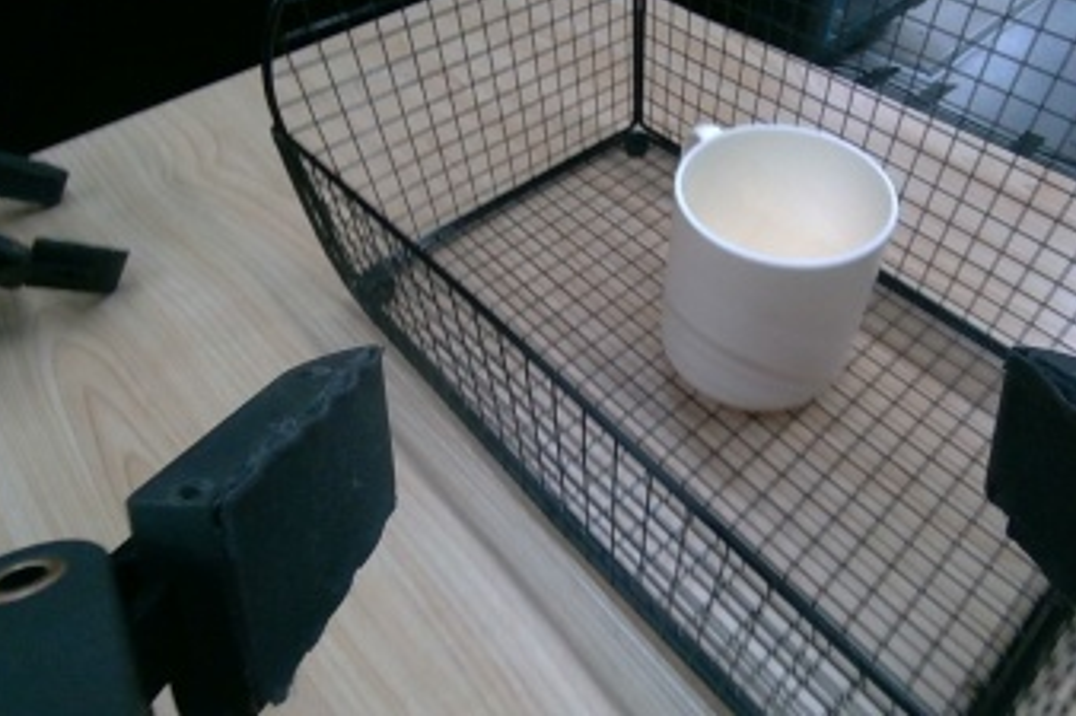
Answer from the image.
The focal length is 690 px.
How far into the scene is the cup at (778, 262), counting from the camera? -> 22.6cm
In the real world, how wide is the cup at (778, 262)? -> 7.2cm
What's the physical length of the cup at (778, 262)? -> 11.4cm
